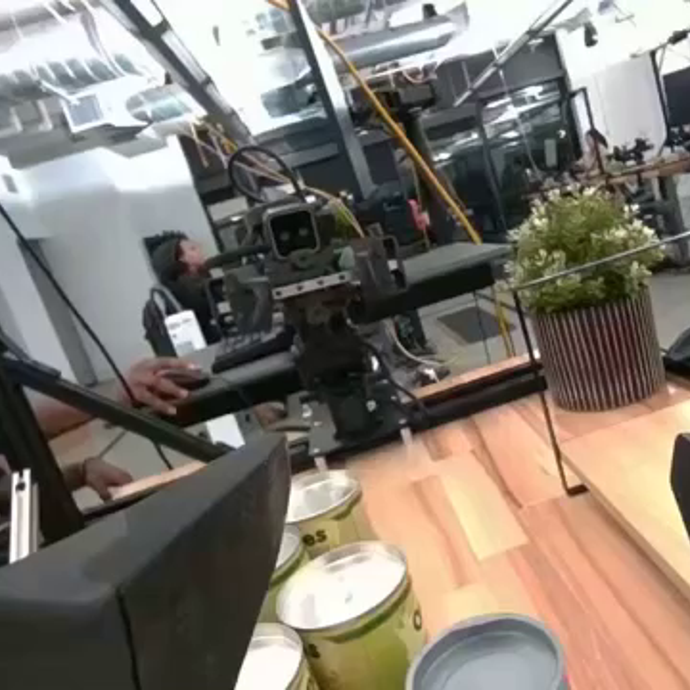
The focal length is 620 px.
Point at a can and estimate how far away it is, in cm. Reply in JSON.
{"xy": [349, 606], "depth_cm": 29.8}
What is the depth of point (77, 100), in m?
3.664
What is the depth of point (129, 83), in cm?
364.5
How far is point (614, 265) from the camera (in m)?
0.625
